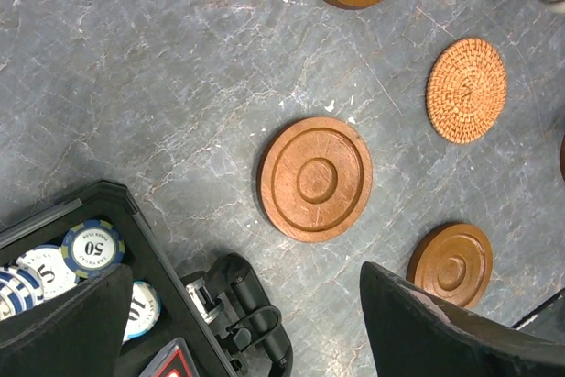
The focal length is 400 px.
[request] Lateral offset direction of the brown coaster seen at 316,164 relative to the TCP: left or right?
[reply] Right
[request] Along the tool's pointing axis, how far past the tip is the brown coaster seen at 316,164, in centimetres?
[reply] 17.7 cm
